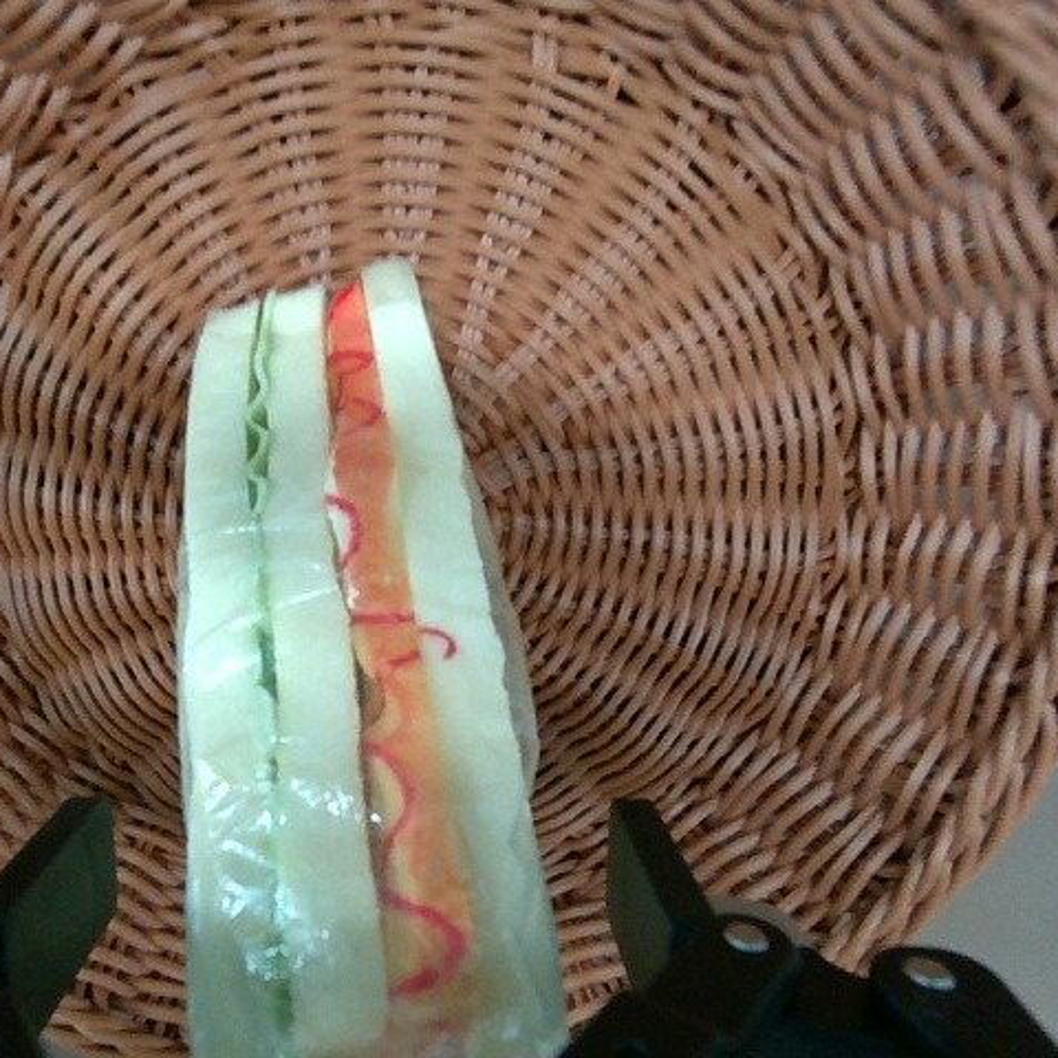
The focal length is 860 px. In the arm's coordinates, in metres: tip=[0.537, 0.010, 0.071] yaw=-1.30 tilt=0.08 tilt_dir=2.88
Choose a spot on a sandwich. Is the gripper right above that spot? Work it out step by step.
Sandwich: pixel (360, 706)
Spot straight below the gripper: (367, 814)
Offset right in the picture ≈ 0.004 m
Offset up in the picture ≈ 0.036 m
Picture right, in the arm's axes = (cos(yaw), sin(yaw)) = (cos(-1.30), sin(-1.30)) = (0.267, -0.964)
Picture up, in the arm's axes = (-sin(yaw), cos(yaw)) = (0.964, 0.267)
Move = offset right × picture right + offset up × picture up = 0.004 × (0.267, -0.964) + 0.036 × (0.964, 0.267) = (0.036, 0.006) m
New position = tip + move = (0.537, 0.010) + (0.036, 0.006) = (0.573, 0.016) m
Distance to move = √(0.036² + 0.006²) = 0.036 m
Lined up (within 0.02 m)? 0.036 ≥ 0.02, so no
